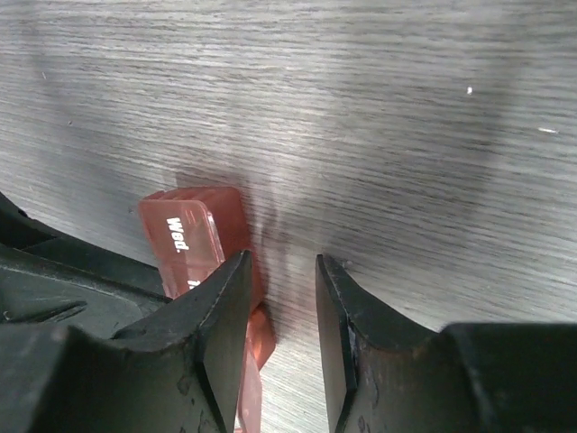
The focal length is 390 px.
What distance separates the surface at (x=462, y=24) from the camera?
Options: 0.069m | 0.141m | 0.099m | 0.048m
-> 0.099m
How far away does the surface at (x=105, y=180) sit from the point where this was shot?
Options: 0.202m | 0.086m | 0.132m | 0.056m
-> 0.202m
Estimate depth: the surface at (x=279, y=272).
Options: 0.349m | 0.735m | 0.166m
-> 0.166m
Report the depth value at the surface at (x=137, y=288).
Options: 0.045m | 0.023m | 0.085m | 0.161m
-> 0.161m
